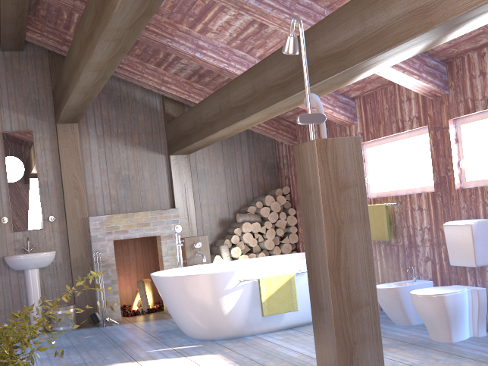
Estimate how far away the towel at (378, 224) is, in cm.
665.2
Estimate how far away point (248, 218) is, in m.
8.543
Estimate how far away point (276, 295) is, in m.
6.136
